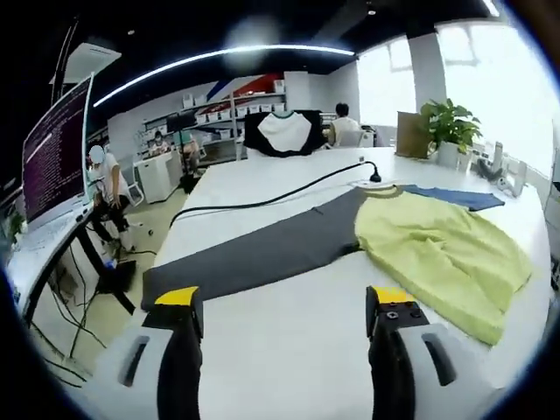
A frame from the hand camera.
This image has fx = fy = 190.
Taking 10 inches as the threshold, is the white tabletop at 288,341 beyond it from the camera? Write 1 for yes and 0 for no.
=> 0
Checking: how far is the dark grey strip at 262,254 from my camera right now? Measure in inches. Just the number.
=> 10
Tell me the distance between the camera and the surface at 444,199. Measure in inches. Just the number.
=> 14
